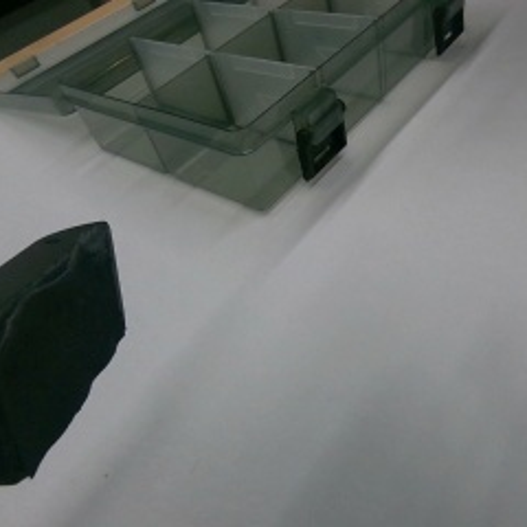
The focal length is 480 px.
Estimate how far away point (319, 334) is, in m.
0.16
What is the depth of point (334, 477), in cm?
12.6
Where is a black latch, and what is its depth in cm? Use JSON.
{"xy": [319, 119], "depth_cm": 19.1}
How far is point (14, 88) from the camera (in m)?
0.34
